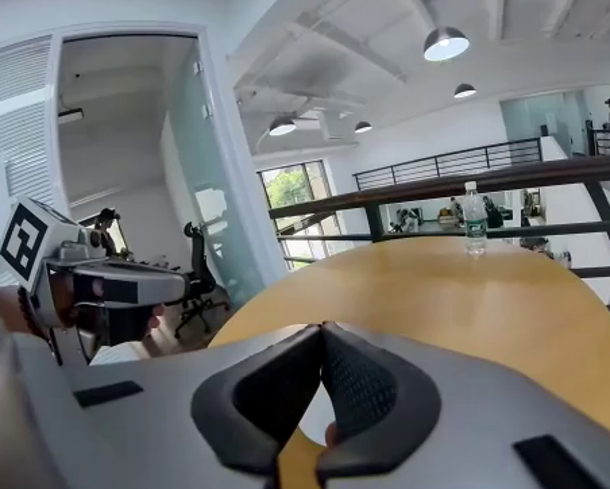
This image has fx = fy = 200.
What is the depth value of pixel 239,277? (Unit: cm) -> 173.9
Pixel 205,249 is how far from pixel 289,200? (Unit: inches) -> 148.9
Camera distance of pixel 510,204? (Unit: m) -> 3.540
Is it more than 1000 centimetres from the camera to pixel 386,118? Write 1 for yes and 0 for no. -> 0
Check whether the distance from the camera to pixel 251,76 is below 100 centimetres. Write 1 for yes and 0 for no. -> 0
